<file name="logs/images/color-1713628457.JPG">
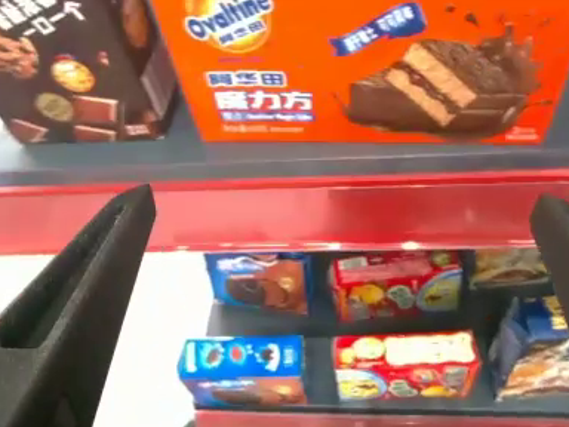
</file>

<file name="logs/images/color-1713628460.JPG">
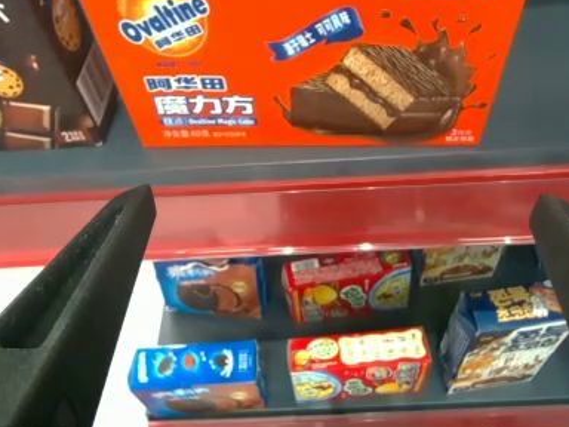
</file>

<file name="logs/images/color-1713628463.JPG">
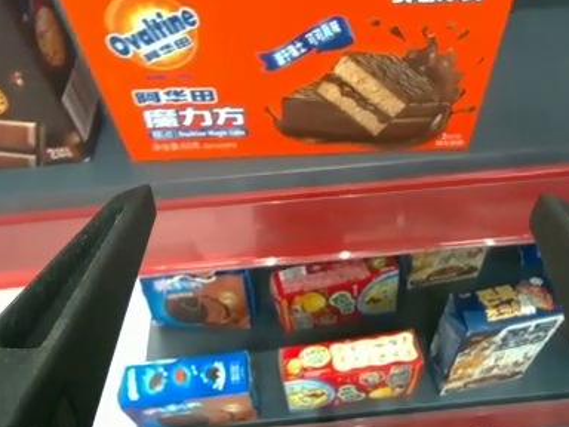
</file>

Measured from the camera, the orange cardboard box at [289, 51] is 193 millimeters away.
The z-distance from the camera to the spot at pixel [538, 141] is 219 millimeters.
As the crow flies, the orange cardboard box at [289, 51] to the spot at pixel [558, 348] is 508 millimeters.
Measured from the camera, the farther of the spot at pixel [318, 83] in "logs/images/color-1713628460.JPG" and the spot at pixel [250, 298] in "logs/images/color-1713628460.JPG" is the spot at pixel [250, 298] in "logs/images/color-1713628460.JPG".
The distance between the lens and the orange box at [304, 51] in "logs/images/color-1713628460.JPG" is 196 millimeters.
